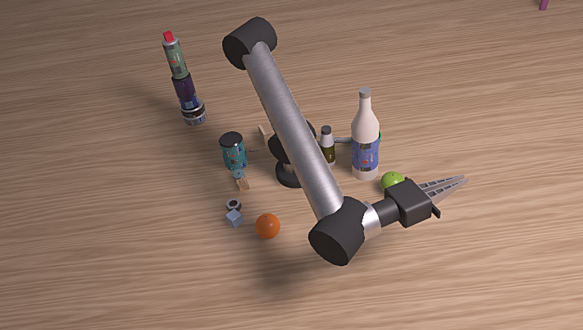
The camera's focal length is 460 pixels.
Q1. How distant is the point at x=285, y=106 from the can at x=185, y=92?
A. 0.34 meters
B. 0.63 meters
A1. B

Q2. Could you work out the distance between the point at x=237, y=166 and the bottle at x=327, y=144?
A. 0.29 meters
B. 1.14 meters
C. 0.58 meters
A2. A

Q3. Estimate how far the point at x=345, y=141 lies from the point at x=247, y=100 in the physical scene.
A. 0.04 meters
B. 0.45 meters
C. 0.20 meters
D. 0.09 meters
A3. B

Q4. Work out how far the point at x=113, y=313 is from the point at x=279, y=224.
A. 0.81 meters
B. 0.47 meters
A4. B

